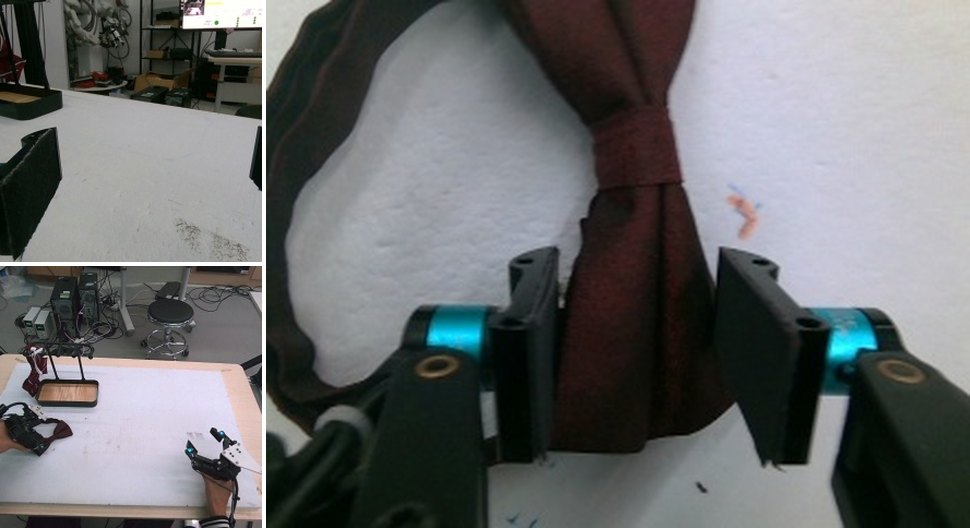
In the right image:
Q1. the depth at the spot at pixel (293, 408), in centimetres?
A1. The spot at pixel (293, 408) sits about 8.8 centimetres away.

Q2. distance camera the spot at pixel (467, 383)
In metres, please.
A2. Roughly 0.065 metres.

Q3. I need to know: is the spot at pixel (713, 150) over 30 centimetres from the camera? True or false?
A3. false

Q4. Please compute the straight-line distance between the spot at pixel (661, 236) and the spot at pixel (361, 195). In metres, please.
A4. Just about 0.071 metres.

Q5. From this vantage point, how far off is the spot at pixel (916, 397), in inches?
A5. Maybe 2.5 inches.

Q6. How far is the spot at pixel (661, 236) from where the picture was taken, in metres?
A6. Close to 0.094 metres.

